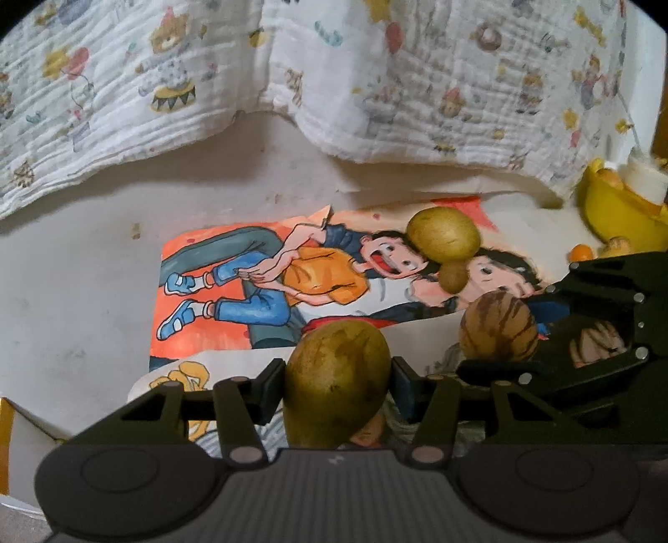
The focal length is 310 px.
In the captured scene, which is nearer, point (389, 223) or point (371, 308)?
point (371, 308)

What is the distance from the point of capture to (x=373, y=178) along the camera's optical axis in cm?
28.8

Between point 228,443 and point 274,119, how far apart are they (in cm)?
26.0

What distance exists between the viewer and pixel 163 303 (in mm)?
229

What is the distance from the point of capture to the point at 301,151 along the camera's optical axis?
270mm

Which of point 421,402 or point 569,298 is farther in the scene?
point 569,298

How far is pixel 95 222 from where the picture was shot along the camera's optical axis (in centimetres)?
24.0

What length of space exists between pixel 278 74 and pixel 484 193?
0.961 feet

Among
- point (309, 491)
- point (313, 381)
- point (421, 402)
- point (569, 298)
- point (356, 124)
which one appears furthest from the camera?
point (356, 124)

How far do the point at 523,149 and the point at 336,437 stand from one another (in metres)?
0.369

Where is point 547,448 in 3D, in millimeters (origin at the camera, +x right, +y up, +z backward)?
(48, -36, -51)

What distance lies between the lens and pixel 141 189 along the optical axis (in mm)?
241

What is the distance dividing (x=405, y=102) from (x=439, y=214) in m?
0.105

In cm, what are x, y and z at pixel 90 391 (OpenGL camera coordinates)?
(-43.3, -17.9, -39.3)

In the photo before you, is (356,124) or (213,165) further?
(213,165)

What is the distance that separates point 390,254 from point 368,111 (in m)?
0.142

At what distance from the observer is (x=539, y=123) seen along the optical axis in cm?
27.4

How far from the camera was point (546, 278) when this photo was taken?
10.97 inches

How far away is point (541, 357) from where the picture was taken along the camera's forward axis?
207mm

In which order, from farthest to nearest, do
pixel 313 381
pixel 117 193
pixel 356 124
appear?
pixel 117 193 > pixel 356 124 > pixel 313 381

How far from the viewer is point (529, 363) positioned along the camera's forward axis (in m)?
0.136

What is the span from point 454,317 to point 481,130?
0.667 ft

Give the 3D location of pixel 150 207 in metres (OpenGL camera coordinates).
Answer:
(-0.183, 0.080, -0.257)
